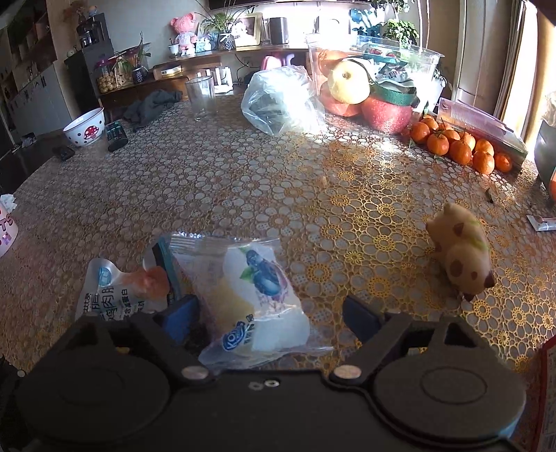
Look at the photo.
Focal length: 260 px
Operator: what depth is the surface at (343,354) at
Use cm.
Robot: 15.3
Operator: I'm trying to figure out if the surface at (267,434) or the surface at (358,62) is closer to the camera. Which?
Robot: surface at (267,434)
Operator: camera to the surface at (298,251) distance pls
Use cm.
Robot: 21.6
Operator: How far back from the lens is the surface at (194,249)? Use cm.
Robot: 14.1
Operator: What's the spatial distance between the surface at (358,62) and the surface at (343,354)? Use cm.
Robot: 38.2
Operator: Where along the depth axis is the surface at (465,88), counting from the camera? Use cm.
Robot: 97.6
